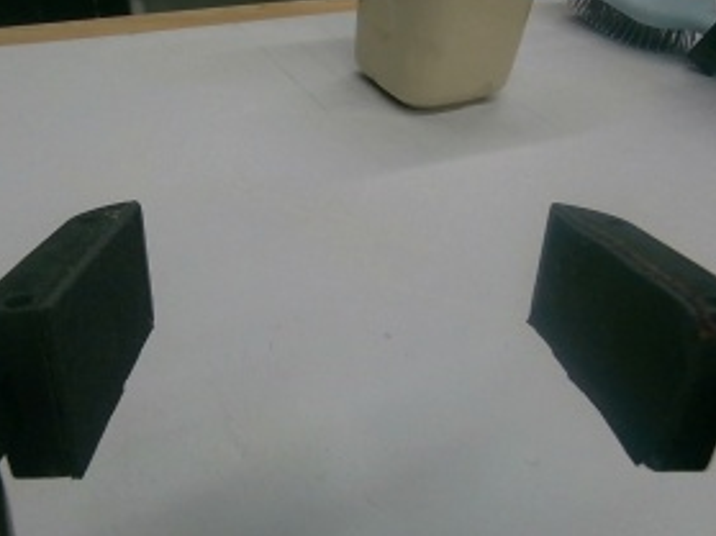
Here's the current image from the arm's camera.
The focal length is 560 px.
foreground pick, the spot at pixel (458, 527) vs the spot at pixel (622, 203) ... The spot at pixel (458, 527).
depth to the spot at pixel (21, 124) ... 28.0 cm.
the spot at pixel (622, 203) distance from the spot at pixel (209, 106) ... 22.7 cm.
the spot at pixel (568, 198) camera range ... 28.1 cm.
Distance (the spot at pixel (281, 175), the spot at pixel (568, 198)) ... 14.1 cm.
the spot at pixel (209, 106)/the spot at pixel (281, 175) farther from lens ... The spot at pixel (209, 106).
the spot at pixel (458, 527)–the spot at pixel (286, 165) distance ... 18.6 cm.
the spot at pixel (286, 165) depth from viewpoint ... 27.7 cm.
